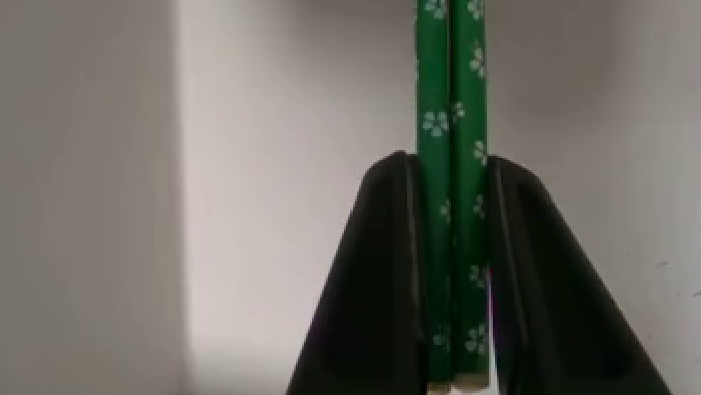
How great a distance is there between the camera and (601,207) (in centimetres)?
18.7

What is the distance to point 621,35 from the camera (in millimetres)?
172

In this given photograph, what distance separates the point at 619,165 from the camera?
0.598ft

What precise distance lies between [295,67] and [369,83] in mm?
23

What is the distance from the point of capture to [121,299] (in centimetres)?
19.1

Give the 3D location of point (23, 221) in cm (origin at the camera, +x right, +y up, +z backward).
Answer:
(-7.2, -0.5, -15.0)

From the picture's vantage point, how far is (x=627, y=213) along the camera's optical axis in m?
0.186

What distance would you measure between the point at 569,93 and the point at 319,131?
7.4 cm

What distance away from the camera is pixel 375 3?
7.30 inches

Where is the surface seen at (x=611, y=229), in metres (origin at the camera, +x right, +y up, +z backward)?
(0.077, -0.009, -0.188)

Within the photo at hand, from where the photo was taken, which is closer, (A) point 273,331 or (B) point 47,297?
(B) point 47,297

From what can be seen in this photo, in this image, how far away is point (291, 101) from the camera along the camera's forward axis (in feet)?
0.656

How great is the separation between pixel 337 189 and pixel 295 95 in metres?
0.032

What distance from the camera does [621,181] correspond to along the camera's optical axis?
184 mm

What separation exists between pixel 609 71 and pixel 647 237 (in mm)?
51

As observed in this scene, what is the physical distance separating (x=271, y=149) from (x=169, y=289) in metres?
0.056

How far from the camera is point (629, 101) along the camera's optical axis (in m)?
0.176

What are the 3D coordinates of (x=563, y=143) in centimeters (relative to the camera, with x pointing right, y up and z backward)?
(6.1, 1.6, -18.4)

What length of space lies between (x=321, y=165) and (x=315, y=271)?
0.036 metres
